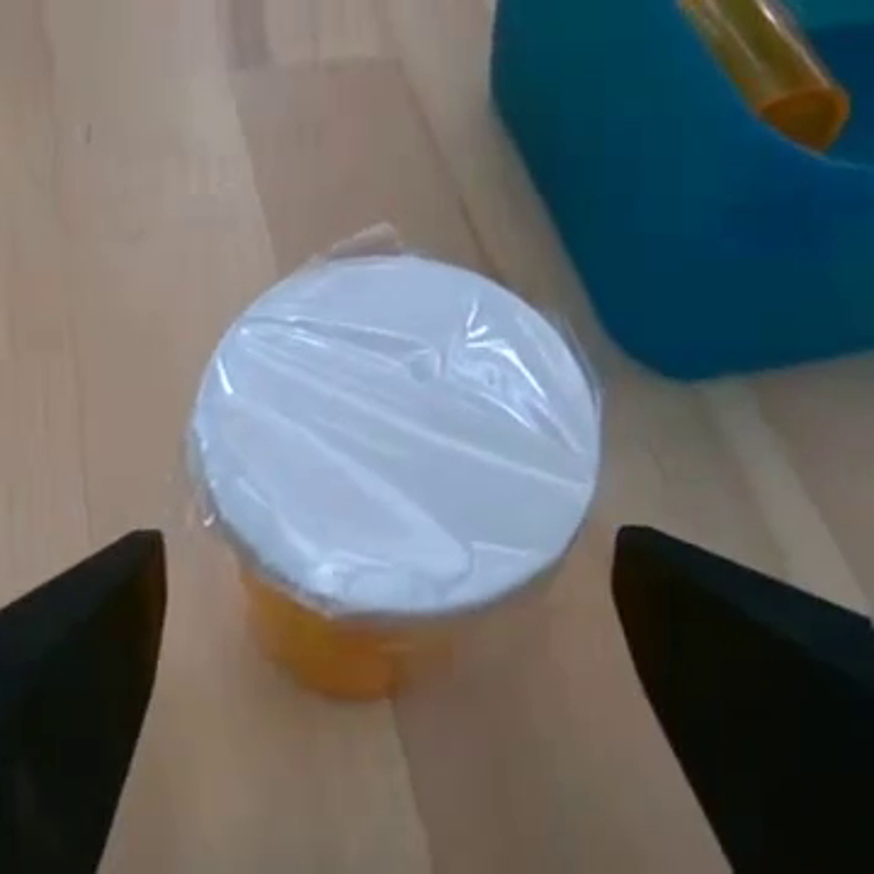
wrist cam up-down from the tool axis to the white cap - 0.9 inches up
